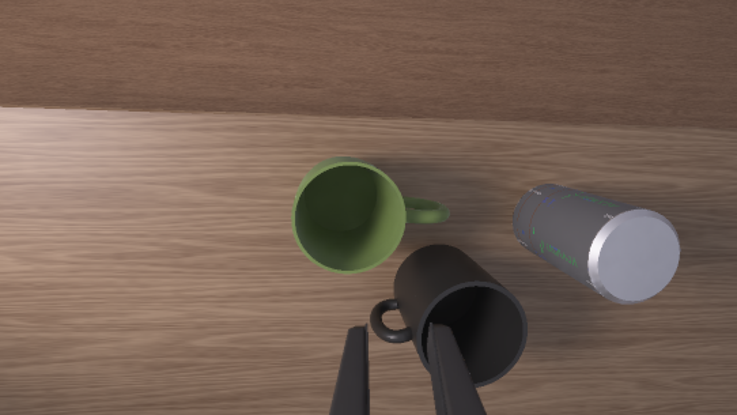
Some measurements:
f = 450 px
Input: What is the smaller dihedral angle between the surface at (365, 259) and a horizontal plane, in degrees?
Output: 89
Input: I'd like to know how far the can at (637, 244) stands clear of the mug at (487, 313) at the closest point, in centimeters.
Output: 4.4
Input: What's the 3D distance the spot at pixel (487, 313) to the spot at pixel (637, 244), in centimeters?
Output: 13.7
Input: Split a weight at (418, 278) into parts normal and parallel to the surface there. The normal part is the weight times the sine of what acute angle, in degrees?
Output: 0
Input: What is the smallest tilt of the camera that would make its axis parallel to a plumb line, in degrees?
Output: 14
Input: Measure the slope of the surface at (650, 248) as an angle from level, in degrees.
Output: 0
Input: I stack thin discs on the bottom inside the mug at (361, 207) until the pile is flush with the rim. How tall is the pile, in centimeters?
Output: 8.8
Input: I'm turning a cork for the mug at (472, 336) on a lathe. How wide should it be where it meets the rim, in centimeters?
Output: 7.5
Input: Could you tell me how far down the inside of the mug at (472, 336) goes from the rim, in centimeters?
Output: 9.0
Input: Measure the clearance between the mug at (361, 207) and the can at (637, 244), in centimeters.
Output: 7.8
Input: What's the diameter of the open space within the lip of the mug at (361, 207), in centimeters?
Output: 7.2
